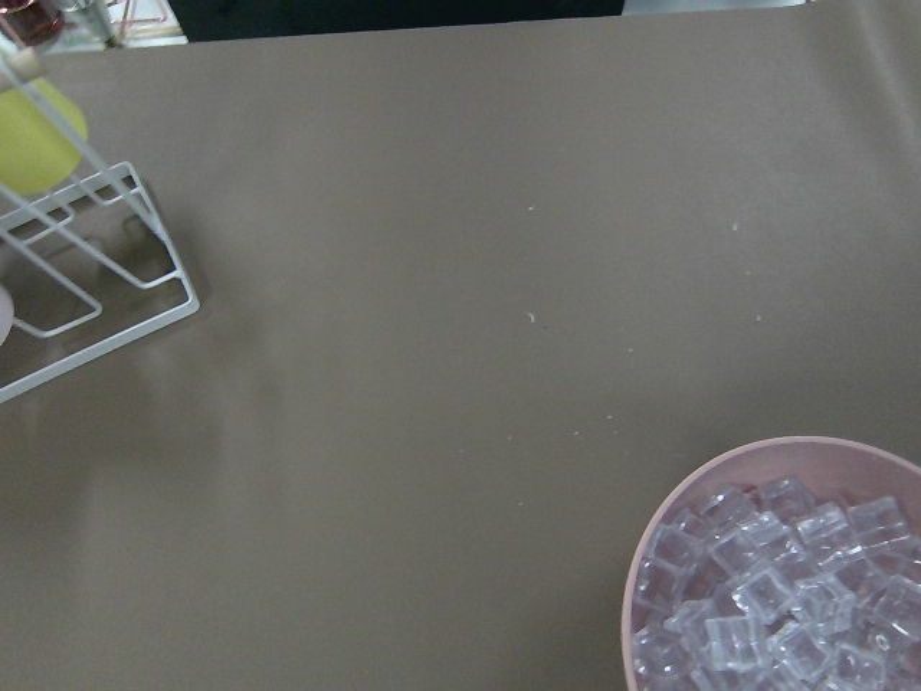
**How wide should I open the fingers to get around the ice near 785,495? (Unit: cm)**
The ice near 785,495: about 2.7 cm.

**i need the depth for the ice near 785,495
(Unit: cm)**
37.0 cm or so.

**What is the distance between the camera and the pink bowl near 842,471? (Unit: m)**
Its depth is about 0.353 m.

